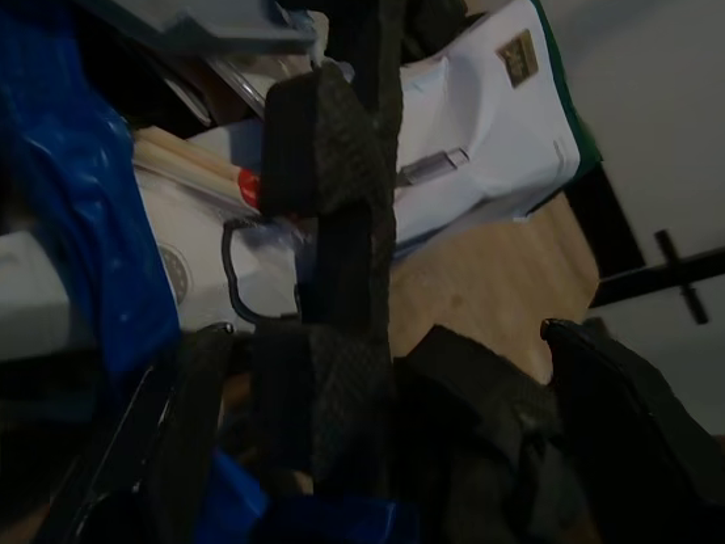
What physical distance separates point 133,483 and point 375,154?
0.274 feet

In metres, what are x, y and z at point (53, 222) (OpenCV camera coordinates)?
(-0.055, -0.009, 0.092)

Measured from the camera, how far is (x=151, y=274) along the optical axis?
0.102 meters

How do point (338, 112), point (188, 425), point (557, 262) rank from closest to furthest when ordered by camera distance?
point (188, 425), point (338, 112), point (557, 262)

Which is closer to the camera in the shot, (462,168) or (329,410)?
(329,410)

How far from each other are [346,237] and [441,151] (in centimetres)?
6.9

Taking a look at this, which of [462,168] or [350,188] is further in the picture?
[462,168]

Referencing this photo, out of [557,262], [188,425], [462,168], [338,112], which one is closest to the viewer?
[188,425]

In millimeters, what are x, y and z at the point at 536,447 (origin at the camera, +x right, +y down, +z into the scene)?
(55, 55, 170)

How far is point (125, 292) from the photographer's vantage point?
9.8cm

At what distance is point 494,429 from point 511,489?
2.1 cm

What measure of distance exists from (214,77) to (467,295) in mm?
247

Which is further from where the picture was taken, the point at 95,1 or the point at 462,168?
the point at 462,168

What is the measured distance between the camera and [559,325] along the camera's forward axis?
10.5 centimetres

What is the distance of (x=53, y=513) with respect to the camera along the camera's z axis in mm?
61

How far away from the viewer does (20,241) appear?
0.094 m

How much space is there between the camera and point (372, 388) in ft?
0.393

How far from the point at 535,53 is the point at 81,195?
0.164 m

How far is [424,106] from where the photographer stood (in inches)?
7.11

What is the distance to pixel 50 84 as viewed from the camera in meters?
0.095

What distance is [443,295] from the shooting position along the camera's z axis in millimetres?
330

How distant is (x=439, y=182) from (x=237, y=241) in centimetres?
7.4

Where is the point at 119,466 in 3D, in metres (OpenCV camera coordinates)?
(-0.030, 0.024, 0.065)
